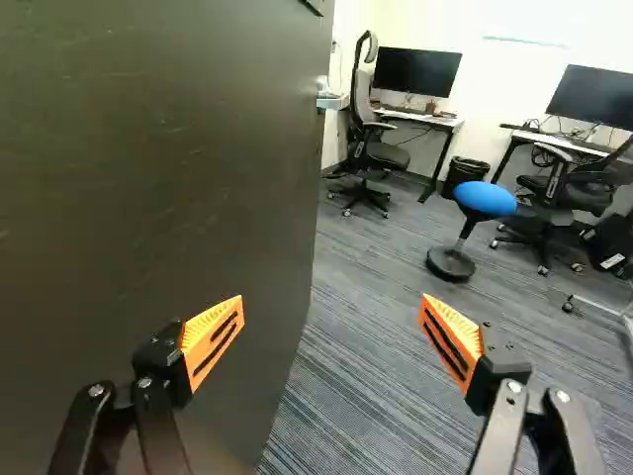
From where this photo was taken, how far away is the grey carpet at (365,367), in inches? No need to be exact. around 42 in
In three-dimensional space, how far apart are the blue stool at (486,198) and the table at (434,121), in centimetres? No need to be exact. around 127 cm
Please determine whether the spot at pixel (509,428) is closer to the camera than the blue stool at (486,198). yes
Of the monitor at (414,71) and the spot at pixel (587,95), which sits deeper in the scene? the monitor at (414,71)
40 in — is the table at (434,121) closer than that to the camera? no
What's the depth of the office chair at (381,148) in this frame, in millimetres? around 1996 mm
